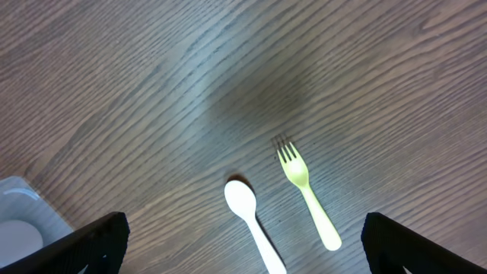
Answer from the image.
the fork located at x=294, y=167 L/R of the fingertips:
right
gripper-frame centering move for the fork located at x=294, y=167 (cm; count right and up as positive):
6, -8
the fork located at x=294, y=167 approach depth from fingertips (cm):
17
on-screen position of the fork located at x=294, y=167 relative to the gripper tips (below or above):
above
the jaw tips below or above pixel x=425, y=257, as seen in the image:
above
